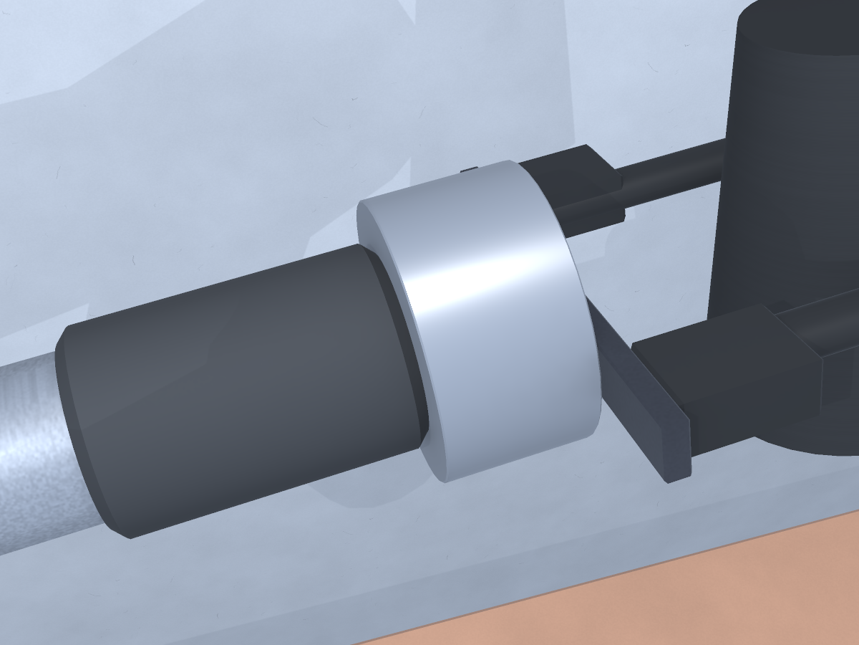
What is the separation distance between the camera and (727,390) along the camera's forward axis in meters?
0.221

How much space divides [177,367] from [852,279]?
154 mm

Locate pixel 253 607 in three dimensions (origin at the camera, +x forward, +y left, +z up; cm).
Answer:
(72.2, 11.4, -18.3)

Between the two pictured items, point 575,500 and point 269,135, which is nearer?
point 269,135

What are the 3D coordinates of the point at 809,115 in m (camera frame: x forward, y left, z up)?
(0.246, -0.083, 0.045)

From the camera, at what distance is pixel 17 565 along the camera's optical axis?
622 mm

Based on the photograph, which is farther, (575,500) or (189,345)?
(575,500)

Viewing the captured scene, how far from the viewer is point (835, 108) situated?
243 millimetres

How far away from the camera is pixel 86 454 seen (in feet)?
0.756

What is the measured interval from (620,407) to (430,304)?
0.045 metres

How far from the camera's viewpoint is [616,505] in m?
0.768

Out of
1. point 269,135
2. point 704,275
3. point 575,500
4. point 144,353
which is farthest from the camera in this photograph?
point 575,500

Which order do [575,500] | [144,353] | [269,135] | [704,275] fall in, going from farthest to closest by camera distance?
[575,500]
[704,275]
[269,135]
[144,353]

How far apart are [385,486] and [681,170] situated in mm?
402

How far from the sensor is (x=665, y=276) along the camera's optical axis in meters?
0.612

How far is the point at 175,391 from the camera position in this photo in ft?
0.765

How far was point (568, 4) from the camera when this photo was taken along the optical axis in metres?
0.470

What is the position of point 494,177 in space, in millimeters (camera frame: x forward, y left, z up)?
(252, -15, 33)

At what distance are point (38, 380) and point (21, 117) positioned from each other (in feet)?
0.740

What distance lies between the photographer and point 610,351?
0.237m

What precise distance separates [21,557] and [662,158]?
17.94 inches

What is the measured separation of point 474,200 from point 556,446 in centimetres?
6.1
